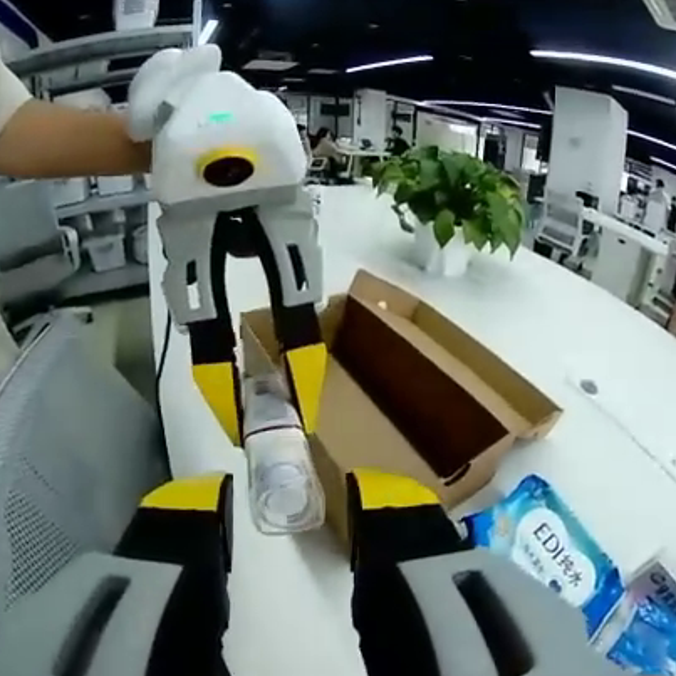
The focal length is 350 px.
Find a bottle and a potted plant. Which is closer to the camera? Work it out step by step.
Bottle: at (284, 485), depth ≈ 11.9 cm
Potted plant: at (457, 195), depth ≈ 63.8 cm
Depths: 11.9 < 63.8
Answer: bottle
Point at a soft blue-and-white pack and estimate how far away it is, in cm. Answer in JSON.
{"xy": [530, 527], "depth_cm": 21.1}
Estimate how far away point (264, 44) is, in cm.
431.9
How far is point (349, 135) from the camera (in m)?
5.879
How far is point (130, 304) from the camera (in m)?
2.308
